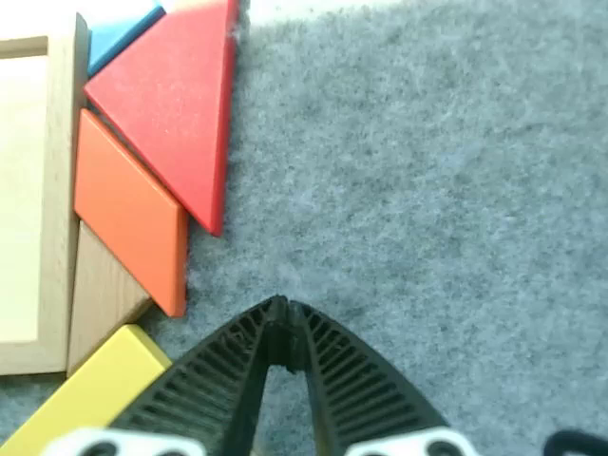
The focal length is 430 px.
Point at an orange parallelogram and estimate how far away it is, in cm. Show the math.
Pixel: (134, 210)
Endpoints: (101, 239), (162, 185)
Apparent span = √((162 - 101)² + (239 - 185)²) = 81 px
Actual span ≈ 2.5 cm
Depth = focal length · actual span / apparent span = 430 · 2.5 / 81 = 13.3 cm
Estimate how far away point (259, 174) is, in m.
0.14
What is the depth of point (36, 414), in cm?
12.6
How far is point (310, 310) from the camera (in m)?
0.12
